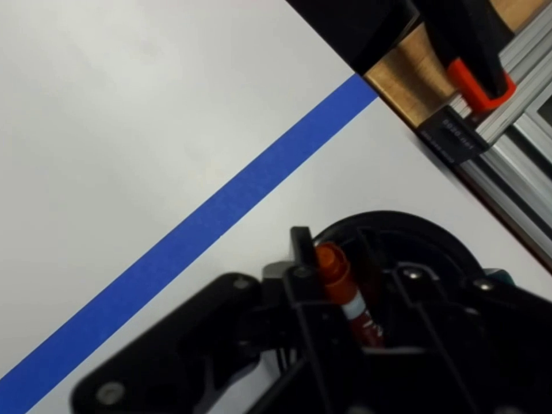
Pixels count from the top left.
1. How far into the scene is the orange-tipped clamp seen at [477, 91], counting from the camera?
26.5 centimeters.
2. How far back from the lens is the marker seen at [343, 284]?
16.0 centimeters.
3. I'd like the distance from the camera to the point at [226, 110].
28.7 centimeters.
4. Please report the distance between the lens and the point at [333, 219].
28.4 centimeters.
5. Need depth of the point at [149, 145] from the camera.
27.3 centimeters.
